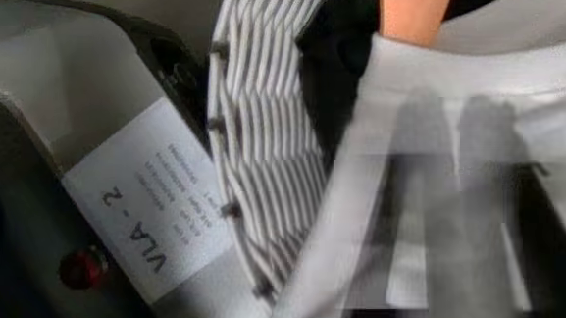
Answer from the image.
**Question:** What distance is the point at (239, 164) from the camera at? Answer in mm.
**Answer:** 347 millimeters

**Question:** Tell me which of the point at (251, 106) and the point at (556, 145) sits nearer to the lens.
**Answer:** the point at (556, 145)

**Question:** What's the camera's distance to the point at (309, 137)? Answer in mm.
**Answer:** 387 millimeters

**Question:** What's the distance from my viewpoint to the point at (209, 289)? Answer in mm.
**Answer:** 445 millimeters

